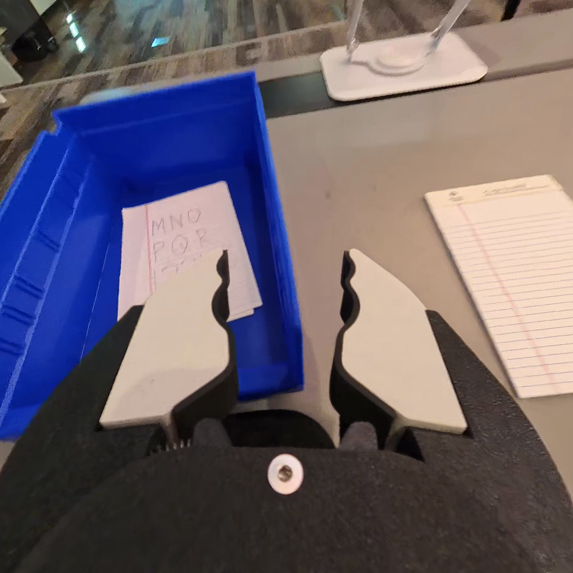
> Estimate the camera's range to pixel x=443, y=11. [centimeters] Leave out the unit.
206.2
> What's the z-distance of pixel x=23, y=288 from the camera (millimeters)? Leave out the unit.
225
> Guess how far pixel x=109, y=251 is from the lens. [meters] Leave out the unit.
0.322
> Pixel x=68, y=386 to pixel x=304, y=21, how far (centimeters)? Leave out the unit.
320.7
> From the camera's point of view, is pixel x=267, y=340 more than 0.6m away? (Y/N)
N
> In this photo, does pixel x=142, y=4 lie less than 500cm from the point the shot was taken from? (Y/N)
Y
